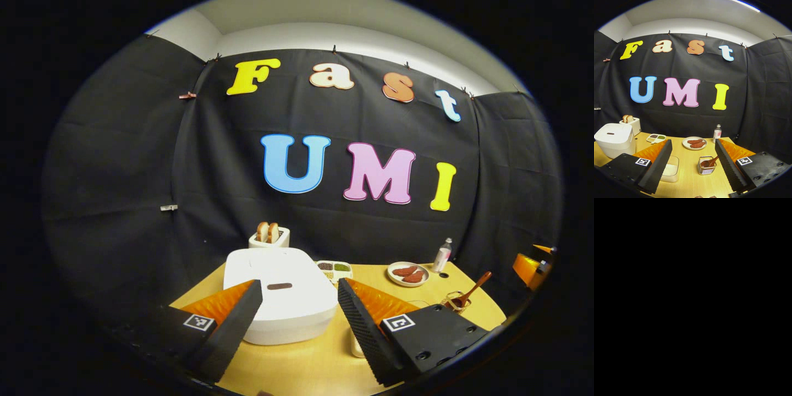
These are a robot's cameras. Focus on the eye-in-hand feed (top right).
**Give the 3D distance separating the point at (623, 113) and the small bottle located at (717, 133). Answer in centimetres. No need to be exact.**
100 centimetres.

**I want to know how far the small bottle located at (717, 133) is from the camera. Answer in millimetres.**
648 millimetres.

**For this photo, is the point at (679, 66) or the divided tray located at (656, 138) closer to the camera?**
The divided tray located at (656, 138).

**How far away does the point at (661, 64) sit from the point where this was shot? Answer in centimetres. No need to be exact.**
83 centimetres.

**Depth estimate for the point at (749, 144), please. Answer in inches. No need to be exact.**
30 inches.

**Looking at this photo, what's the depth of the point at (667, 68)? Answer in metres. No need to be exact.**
0.85 metres.

